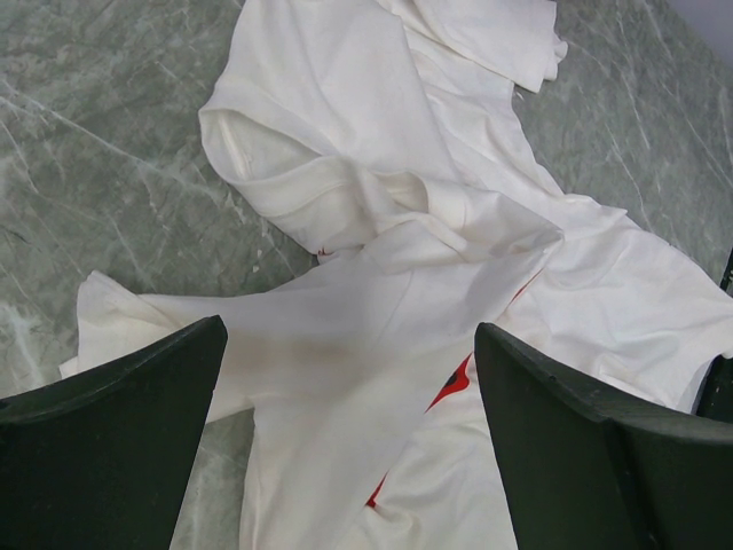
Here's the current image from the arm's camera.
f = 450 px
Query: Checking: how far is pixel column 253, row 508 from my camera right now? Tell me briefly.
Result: 9.3 in, roughly.
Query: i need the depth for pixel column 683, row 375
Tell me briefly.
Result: 15.7 in from the camera.
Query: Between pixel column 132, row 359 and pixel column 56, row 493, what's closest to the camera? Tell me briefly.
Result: Looks like pixel column 56, row 493.
